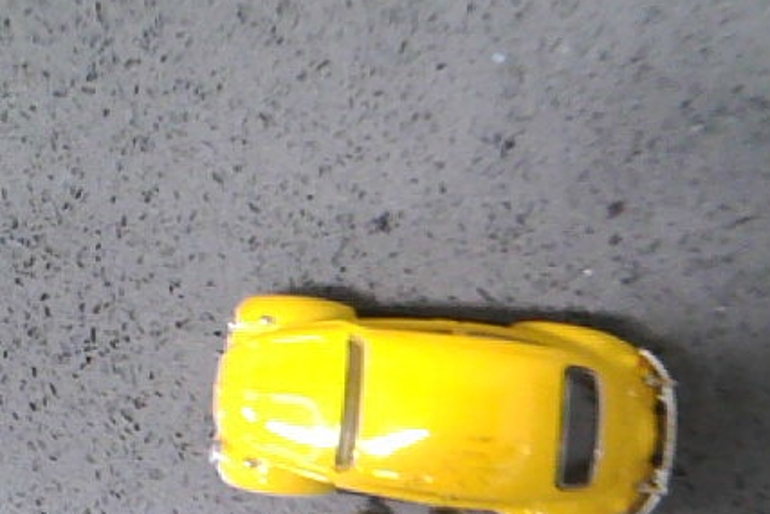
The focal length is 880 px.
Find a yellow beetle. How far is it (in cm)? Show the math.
Pixel: (540, 424)
Opposite edges: (217, 387), (672, 437)
Span in pixels = √((672 - 217)² + (437 - 387)²) = 458 px
True span ≈ 10.9 cm
Depth = focal length × true span / span in pixels = 880 × 10.9 / 458 = 20.9 cm
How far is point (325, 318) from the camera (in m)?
0.213
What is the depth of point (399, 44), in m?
0.236
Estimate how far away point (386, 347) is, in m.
0.197
